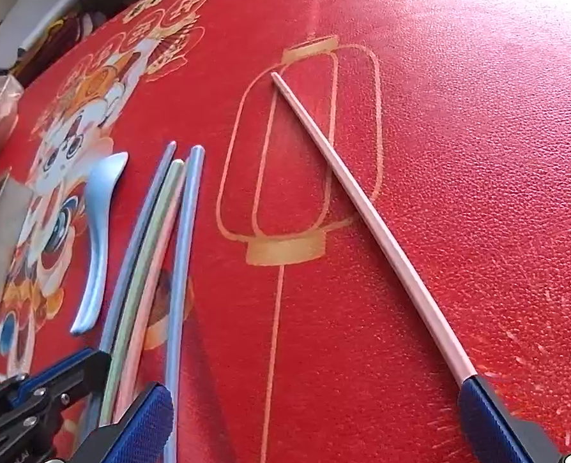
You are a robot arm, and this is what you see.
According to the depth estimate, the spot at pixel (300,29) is 25.3 centimeters from the camera.
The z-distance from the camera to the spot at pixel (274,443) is 13.7 centimeters.
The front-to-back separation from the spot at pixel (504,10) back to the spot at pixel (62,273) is 8.2 centimeters.
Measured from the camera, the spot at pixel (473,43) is 17.9 centimeters away.
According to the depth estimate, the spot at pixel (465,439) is 10.7 centimeters from the camera.
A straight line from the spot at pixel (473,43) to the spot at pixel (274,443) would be 21.8 centimeters long.
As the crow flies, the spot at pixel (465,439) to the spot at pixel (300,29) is 26.2 centimeters.
